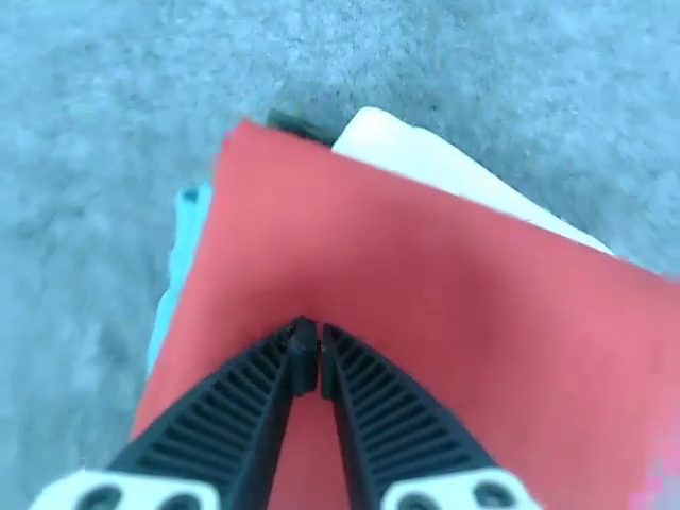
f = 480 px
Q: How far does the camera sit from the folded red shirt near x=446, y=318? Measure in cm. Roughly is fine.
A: Estimated at 16 cm.
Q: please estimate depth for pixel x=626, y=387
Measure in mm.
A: Roughly 169 mm.
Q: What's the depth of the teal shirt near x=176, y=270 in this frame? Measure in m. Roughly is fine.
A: The camera is 0.16 m from the teal shirt near x=176, y=270.
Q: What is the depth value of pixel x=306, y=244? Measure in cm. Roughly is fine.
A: About 15 cm from the camera.
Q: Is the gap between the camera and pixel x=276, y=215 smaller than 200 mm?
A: Yes
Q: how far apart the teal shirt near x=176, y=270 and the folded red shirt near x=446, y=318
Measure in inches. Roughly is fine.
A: They're about 4 in apart.
